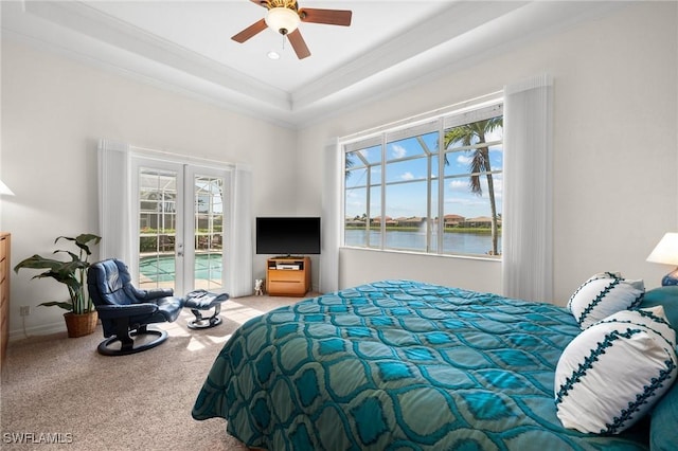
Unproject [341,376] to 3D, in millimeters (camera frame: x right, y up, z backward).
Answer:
(10, -594, -1173)

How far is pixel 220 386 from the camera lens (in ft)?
5.46

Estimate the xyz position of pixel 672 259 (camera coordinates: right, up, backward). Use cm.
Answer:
(223, -23, -200)

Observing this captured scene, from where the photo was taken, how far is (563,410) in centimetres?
88

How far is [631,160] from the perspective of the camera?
2539 millimetres

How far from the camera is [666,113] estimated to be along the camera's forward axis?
94.0 inches

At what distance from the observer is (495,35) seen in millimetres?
3045

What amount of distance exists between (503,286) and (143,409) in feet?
10.9

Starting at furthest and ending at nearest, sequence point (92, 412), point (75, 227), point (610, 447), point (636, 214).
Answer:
point (75, 227), point (636, 214), point (92, 412), point (610, 447)

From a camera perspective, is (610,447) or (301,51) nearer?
(610,447)

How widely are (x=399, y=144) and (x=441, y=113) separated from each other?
0.79 metres

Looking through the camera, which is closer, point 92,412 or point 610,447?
point 610,447

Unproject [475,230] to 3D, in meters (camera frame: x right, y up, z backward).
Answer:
(1.67, -0.06, -3.67)

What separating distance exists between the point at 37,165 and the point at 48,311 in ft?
5.24

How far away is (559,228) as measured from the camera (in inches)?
115

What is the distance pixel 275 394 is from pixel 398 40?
3.72 m

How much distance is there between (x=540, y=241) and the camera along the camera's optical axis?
9.71 ft

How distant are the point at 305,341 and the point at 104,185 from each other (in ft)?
11.7

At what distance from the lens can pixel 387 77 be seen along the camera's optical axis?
3893 millimetres

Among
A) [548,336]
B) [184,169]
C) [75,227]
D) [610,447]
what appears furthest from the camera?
[184,169]

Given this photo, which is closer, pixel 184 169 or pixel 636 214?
pixel 636 214

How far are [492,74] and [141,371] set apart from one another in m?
4.50

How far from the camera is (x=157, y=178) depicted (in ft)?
13.7
